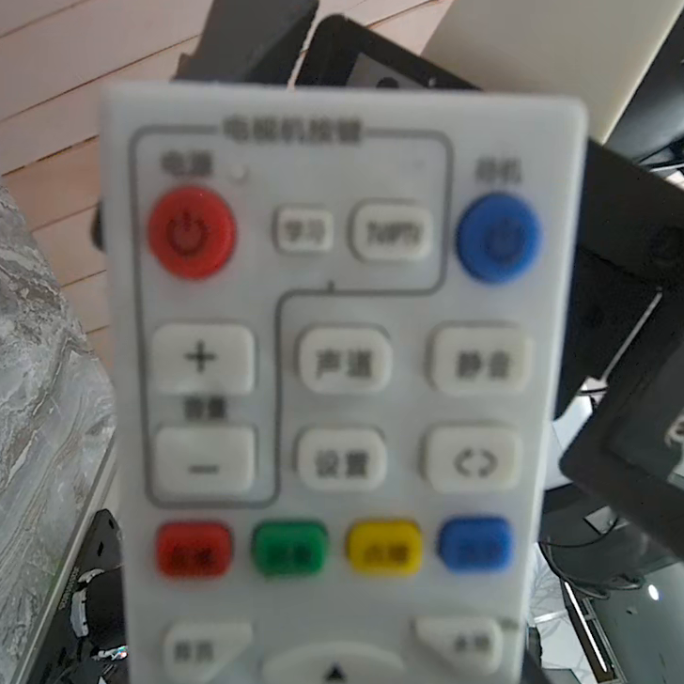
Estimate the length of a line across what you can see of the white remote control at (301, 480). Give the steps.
True size ≈ 4.7 cm
Edges: (122, 475), (539, 488)
Apparent size = sqrt((539 - 122)^2 + (488 - 475)^2) = 417 px
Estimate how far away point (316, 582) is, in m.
0.073
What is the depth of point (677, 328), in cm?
13.7
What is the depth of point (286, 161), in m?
0.063
